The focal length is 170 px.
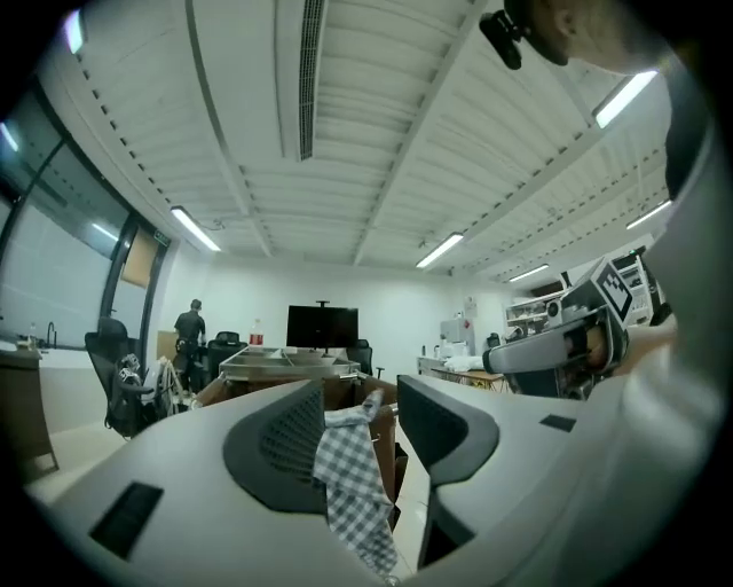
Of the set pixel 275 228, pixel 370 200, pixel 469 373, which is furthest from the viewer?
pixel 275 228

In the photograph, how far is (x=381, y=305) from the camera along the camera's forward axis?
3.74m

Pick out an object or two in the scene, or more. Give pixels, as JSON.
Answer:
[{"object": "cloth", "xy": [349, 470]}]

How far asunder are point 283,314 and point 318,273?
1115 mm

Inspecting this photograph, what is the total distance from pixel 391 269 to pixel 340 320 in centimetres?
177.8

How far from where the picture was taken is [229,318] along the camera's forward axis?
2.85m

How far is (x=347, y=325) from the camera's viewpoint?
9.988 feet

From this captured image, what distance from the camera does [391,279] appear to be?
396.9 cm

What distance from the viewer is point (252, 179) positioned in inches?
66.75

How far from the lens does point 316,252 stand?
3.65 m

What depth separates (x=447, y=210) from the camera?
2.35m

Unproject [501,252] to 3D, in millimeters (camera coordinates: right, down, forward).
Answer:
(3395, -920, 3577)

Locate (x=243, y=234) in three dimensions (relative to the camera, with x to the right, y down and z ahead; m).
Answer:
(-2.233, -1.028, 2.745)

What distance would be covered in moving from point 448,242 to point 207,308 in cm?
456.3

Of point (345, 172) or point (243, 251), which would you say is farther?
point (243, 251)

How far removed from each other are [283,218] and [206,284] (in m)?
2.25

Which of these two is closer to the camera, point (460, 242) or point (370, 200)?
point (370, 200)

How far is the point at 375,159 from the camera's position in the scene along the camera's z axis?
63.00 inches
